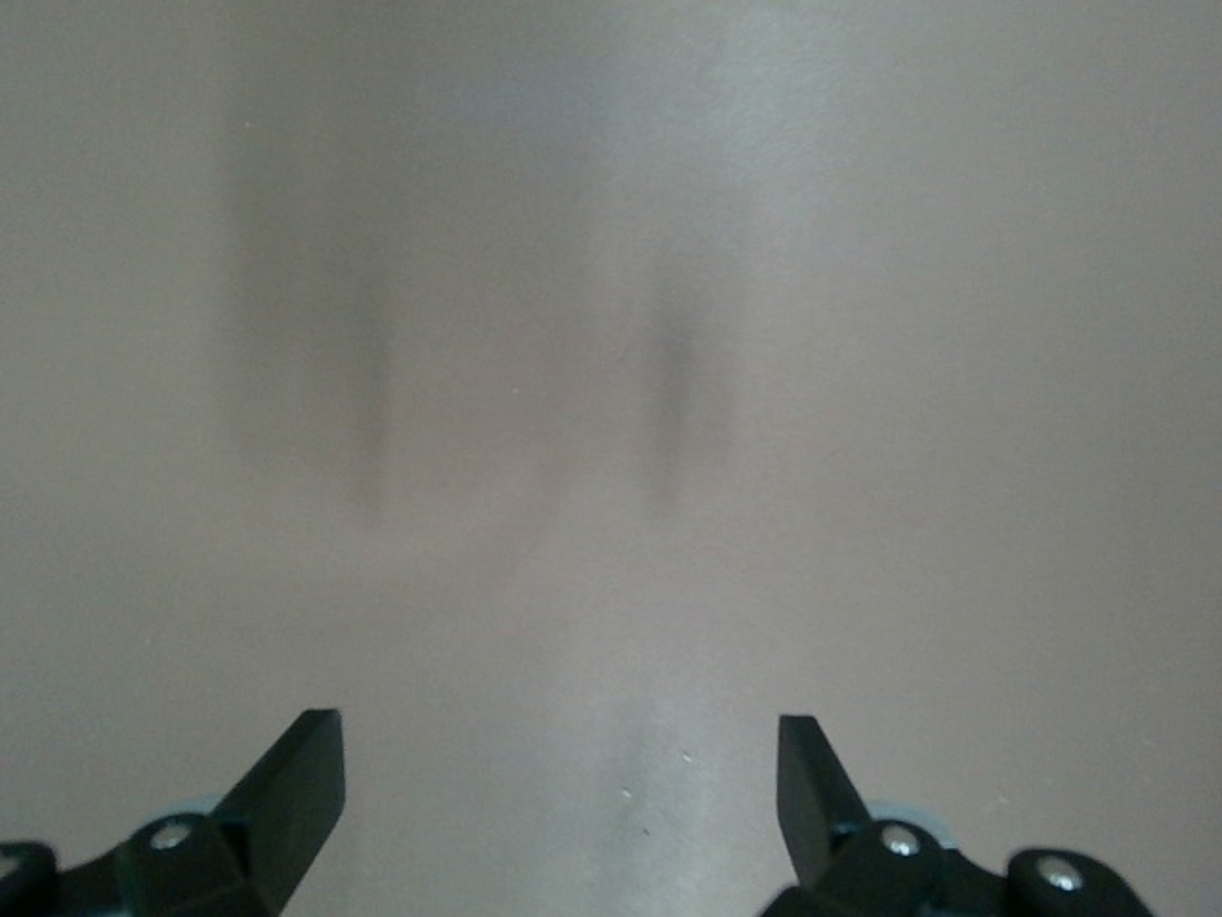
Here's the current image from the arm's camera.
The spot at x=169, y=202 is 0.0 cm above the table.
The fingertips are 6.8 cm off the table.
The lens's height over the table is 22.7 cm.
